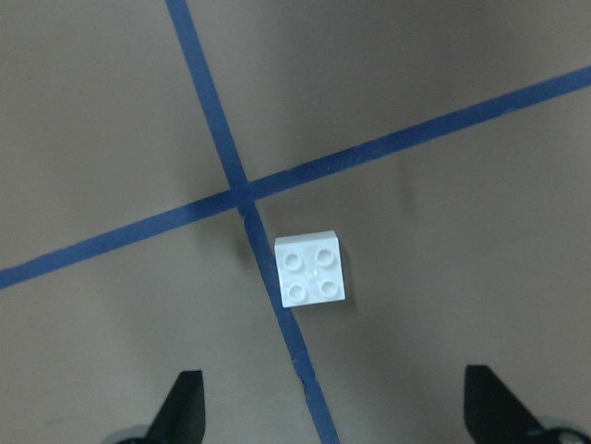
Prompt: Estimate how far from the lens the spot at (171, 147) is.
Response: I'd estimate 8.6 inches.

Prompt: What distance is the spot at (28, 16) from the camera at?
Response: 8.2 inches from the camera.

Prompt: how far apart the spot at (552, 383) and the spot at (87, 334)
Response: Around 10.1 inches.

